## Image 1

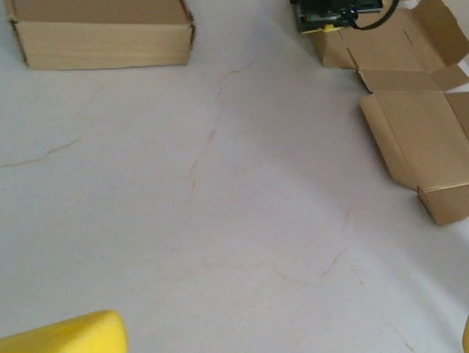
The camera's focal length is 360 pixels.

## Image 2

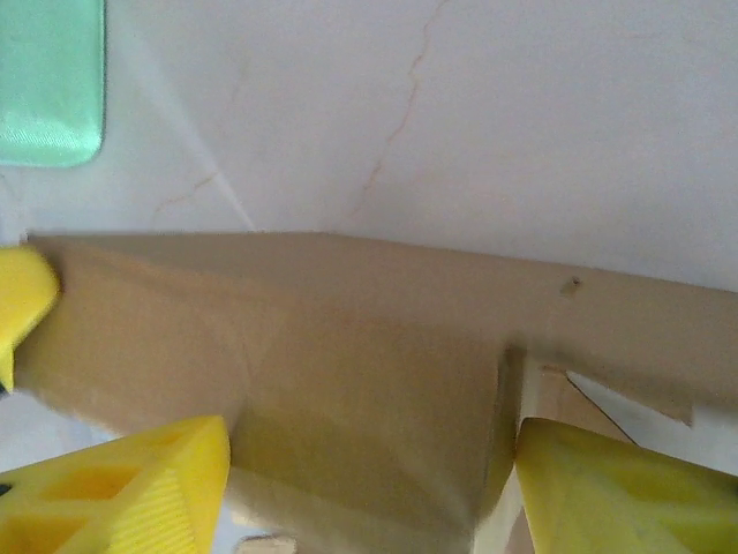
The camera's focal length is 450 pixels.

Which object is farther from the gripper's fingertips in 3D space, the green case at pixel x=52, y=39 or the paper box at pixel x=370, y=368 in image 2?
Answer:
The green case.
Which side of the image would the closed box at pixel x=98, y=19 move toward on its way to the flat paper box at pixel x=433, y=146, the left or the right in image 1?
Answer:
Right.
